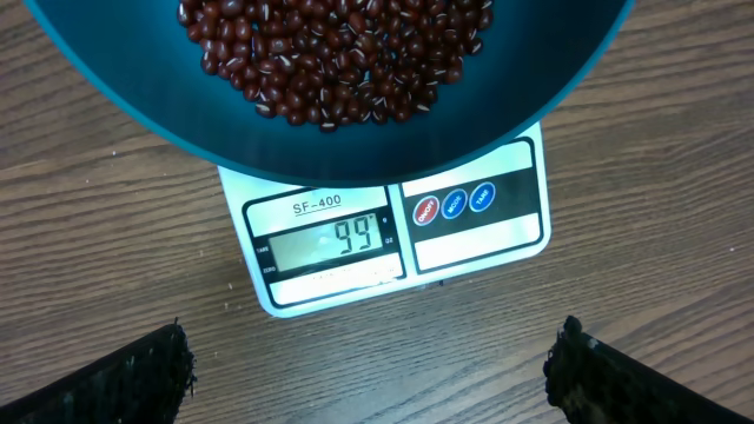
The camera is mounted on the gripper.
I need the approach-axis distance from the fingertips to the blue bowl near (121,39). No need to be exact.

about 5 cm

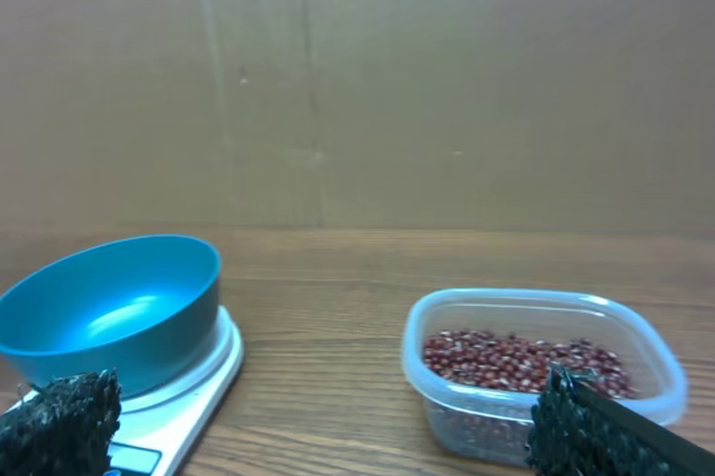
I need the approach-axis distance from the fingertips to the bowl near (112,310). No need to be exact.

about 26 cm

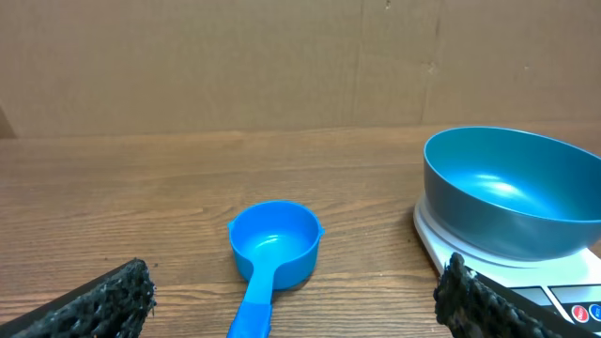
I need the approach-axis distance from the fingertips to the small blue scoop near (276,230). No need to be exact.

about 20 cm

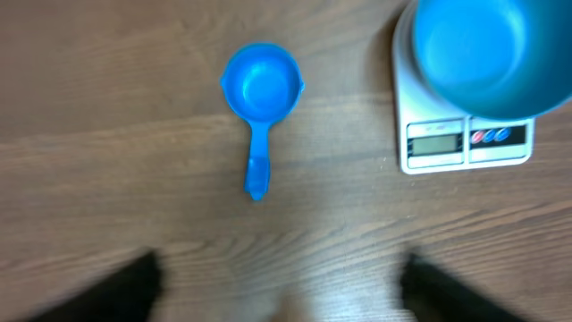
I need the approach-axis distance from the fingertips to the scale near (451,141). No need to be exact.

about 25 cm

